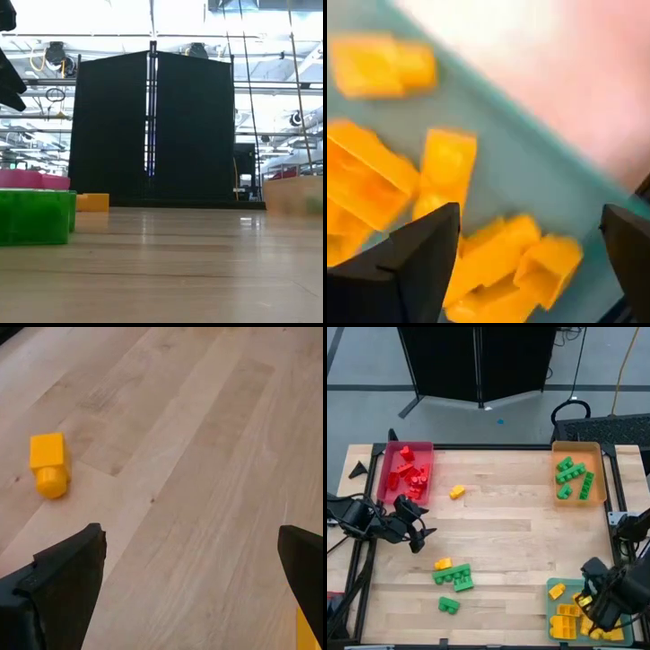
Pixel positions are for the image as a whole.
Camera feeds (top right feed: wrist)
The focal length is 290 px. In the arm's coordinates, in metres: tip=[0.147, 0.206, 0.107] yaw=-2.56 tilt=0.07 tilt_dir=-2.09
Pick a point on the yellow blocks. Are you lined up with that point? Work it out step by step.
Yellow blocks: pixel (363, 180)
Spot straight below the gripper: (511, 134)
Gap right in the picture ~ -0.095 m
Gap up in the picture ~ -0.015 m
Picture right, in the arm's axes = (cos(yaw), sin(yaw)) = (cos(-2.56), sin(-2.56)) = (-0.836, -0.549)
Picture up, in the arm's axes = (-sin(yaw), cos(yaw)) = (0.549, -0.836)
Move = gap right * picture right + gap up * picture up = -0.095 * (-0.836, -0.549) + (-0.015) * (0.549, -0.836) = (0.071, 0.065) m
Goal = tip + move = (0.147, 0.206) + (0.071, 0.065) = (0.218, 0.271) m
Length of the move = sqrt(0.071**2 + 0.065**2) = 0.096 m
Lined up (within 0.02 m)? 0.096 >= 0.02, so no
